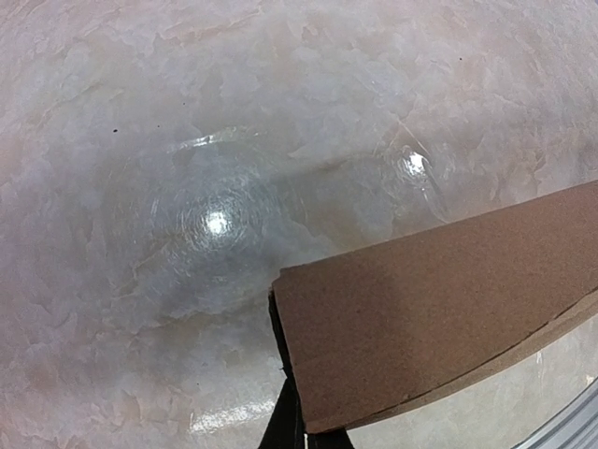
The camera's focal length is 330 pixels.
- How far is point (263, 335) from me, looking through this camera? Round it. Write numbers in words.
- eighteen centimetres
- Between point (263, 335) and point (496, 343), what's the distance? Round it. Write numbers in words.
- fourteen centimetres
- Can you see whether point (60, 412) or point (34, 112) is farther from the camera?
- point (34, 112)
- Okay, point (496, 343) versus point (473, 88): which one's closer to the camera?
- point (496, 343)
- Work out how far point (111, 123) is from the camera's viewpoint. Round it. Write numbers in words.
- nineteen centimetres
